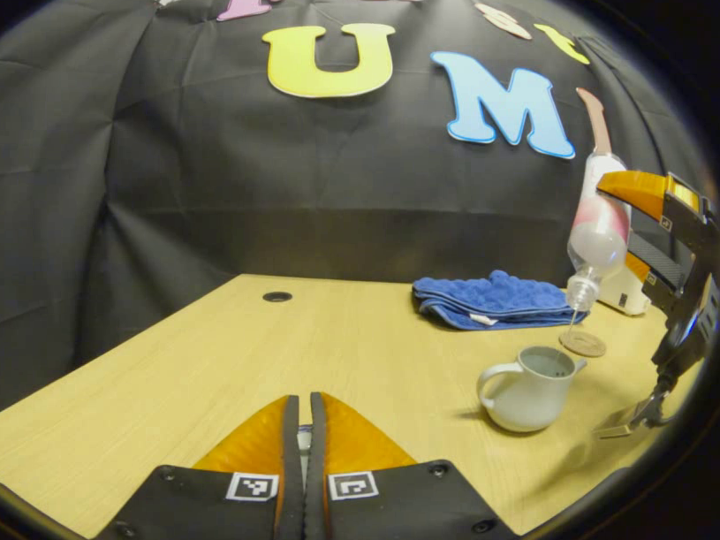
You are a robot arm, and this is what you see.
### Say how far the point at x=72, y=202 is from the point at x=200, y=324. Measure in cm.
They're about 55.0 centimeters apart.

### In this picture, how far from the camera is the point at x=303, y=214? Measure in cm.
Approximately 61.4 centimeters.

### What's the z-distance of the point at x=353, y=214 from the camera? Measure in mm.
616 millimeters, roughly.

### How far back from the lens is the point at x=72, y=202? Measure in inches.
Roughly 16.3 inches.

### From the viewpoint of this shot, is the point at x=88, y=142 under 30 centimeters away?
No.

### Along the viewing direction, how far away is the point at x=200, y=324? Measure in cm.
Roughly 39.0 centimeters from the viewpoint.

